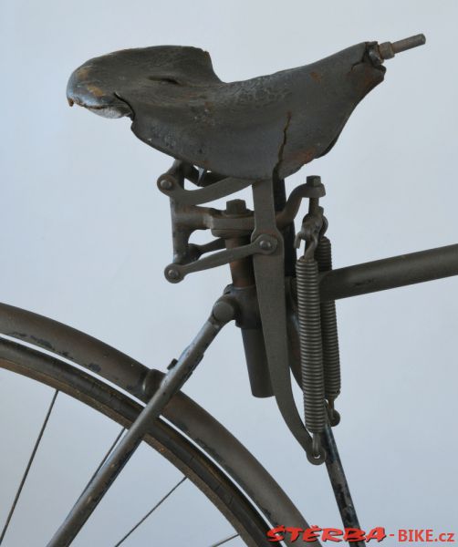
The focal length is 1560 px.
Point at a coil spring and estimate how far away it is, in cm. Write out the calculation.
Location: (310, 344)
Edges: (305, 258), (316, 431)
Span in the image = sqrt((316 - 305)**2 + (431 - 258)**2) = 173 px
Real span ~ 15.1 cm
Depth = focal length * real span / span in the image = 1560 * 15.1 / 173 = 136.2 cm
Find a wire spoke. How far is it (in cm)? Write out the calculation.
Location: (150, 511)
Edges: (114, 546), (185, 477)
Span in the image = sqrt((185 - 114)**2 + (546 - 477)**2) = 99 px
Real span ~ 10.1 cm
Depth = focal length * real span / span in the image = 1560 * 10.1 / 99 = 159.2 cm
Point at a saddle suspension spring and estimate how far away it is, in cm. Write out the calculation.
Location: (317, 322)
Edges: (312, 177), (320, 450)
Span in the image = sqrt((320 - 312)**2 + (450 - 177)**2) = 273 px
Real span ~ 24.0 cm
Depth = focal length * real span / span in the image = 1560 * 24.0 / 273 = 137.1 cm
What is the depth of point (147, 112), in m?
1.32
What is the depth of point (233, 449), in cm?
142.7
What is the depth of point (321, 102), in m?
1.29
